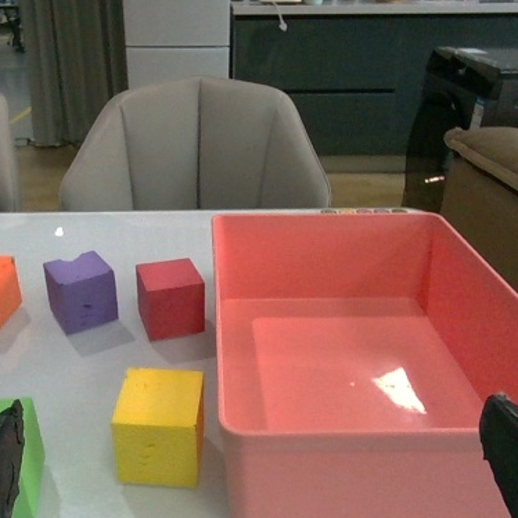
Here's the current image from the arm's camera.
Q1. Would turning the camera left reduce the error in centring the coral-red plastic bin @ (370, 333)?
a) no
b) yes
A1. a

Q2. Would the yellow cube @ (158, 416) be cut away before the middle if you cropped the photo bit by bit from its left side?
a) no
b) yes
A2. b

